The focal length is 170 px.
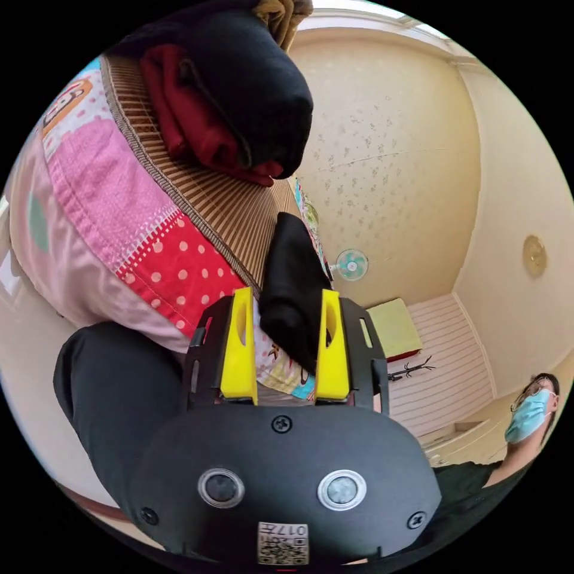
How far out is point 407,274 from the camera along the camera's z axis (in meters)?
2.653

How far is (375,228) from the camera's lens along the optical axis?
6.922 ft

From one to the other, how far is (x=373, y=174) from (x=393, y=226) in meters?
0.815

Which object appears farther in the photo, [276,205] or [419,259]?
[419,259]

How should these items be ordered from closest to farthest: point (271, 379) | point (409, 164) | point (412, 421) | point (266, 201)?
point (271, 379) → point (266, 201) → point (409, 164) → point (412, 421)

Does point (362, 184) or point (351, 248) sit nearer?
point (362, 184)

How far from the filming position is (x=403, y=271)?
2.610m

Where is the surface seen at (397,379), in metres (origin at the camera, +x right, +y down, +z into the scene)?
(1.915, 1.563, 2.423)

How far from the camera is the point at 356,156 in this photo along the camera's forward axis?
4.811 feet

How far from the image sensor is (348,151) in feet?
4.699

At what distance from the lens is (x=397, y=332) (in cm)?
264.3

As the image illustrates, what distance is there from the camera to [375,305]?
3.258 metres

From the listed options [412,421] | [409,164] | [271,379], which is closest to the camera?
[271,379]

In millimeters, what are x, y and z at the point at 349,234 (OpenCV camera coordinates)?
(835, -825, 2215)

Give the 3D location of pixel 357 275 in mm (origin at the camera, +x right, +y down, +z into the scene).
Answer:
(948, -233, 2254)

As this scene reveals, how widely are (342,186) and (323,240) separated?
0.793 metres

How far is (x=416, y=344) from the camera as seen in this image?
94.01 inches

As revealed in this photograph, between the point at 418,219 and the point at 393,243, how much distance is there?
1.804ft

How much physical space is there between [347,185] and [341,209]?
334 mm

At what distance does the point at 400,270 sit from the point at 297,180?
7.443ft

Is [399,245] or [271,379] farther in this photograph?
[399,245]

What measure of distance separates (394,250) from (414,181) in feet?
3.633

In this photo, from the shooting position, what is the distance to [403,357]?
8.555ft
